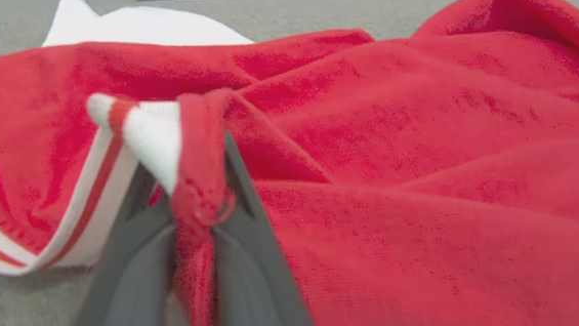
[request] How far away from the viewer does the striped hem at (21, 256) sit?
1) 14.9 cm 2) 7.2 cm 3) 10.4 cm
[reply] 1)
[request] Determine whether the spot at pixel (418, 50) or the spot at pixel (568, 181) is closer to the camera.
1) the spot at pixel (418, 50) 2) the spot at pixel (568, 181)
[reply] 2)
[request] Please report the distance between the lens and the spot at pixel (385, 114).
1) 12.1 cm 2) 7.1 cm 3) 34.9 cm 4) 20.6 cm
[reply] 4)
[request] What's the z-distance of the spot at pixel (577, 198) from the camera?
1) 10.0 cm 2) 40.4 cm 3) 20.1 cm
[reply] 3)
[request] What's the camera depth reading for the spot at pixel (554, 191)?
1) 19.9 cm 2) 30.2 cm
[reply] 1)
[request] How far is the spot at pixel (572, 208) from where the picture was taken?
1) 30.6 cm 2) 19.8 cm
[reply] 2)
[request] Give me the range from the camera to the spot at pixel (359, 157).
1) 35.9 cm 2) 10.7 cm 3) 19.6 cm
[reply] 3)
[request] The striped hem at (21, 256) to the spot at pixel (577, 198), how far?
1) 19.3 cm 2) 40.5 cm 3) 177.7 cm 4) 84.8 cm
[reply] 1)
